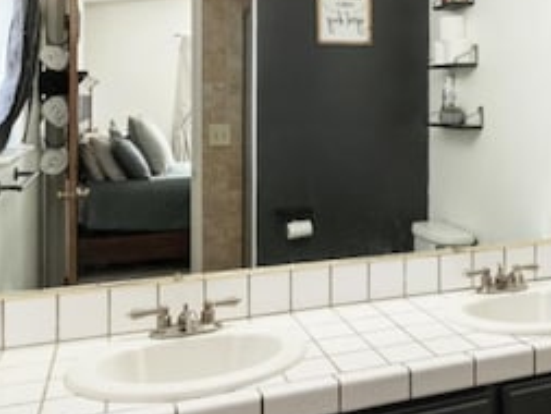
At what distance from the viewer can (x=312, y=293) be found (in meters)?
1.90

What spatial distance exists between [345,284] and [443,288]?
12.0 inches

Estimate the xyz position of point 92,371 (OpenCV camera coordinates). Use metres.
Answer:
(-0.35, 0.32, 1.54)

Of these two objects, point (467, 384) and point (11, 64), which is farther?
point (11, 64)

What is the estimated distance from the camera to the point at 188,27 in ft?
6.01

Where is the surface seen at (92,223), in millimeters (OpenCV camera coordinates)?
(-435, 31, 1842)

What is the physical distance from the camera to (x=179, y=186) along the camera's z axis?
1890 mm

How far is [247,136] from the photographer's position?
6.25 feet

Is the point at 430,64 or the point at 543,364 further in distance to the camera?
the point at 430,64

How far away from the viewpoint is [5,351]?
1.74 metres

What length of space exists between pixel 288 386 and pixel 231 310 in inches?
20.0

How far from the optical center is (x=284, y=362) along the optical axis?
1465mm

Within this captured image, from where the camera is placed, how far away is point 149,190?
1881mm

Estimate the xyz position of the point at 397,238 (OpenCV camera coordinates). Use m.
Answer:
(0.36, 0.09, 2.01)

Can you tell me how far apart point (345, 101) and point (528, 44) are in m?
0.65

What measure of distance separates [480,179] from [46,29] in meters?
1.26

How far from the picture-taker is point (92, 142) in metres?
1.83

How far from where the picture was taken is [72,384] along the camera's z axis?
1448mm

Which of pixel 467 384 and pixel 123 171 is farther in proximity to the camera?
pixel 123 171

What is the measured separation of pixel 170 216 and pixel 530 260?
42.1 inches

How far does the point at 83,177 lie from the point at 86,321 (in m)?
0.35
